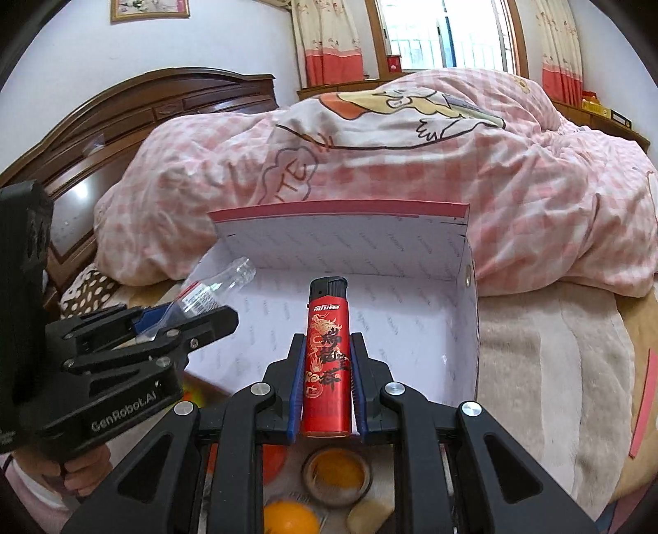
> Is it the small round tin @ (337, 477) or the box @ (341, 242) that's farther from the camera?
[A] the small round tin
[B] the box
[B]
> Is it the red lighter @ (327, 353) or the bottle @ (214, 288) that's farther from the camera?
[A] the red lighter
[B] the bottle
[B]
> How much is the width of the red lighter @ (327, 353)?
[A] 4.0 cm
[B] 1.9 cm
[B]
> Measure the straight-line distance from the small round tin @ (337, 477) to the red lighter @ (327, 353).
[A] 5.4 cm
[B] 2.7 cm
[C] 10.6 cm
[C]
